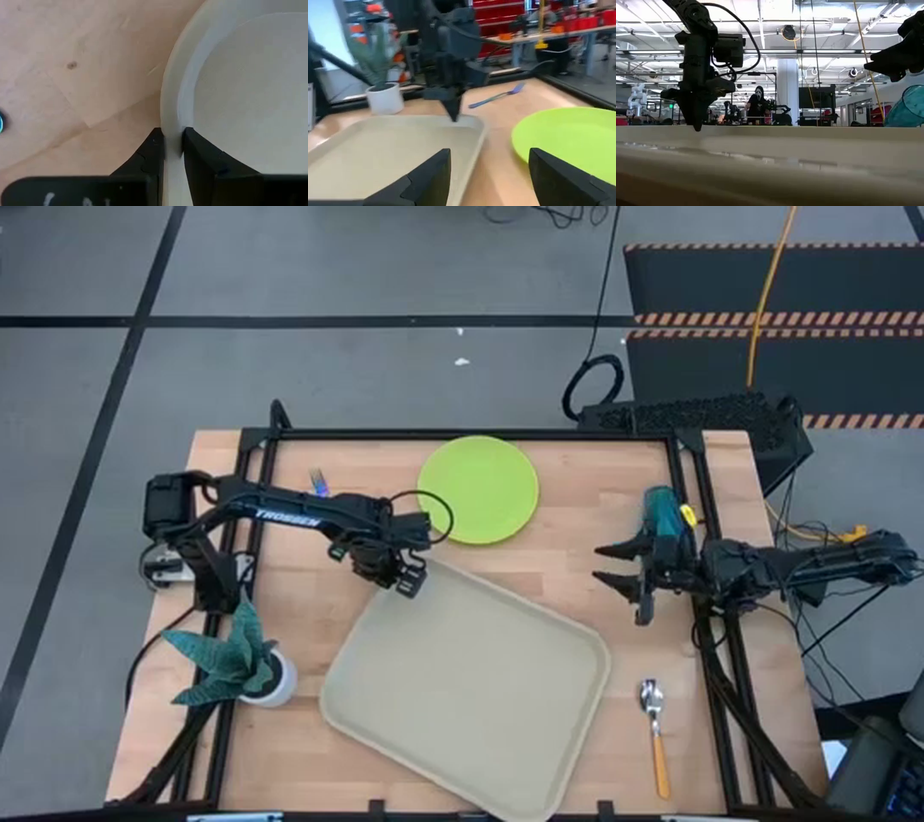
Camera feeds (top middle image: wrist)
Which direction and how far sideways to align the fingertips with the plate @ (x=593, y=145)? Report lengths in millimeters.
Roughly 206 mm to the right for the plate @ (x=593, y=145).
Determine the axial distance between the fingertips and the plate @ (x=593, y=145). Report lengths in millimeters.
Roughly 236 mm ahead of the tips.
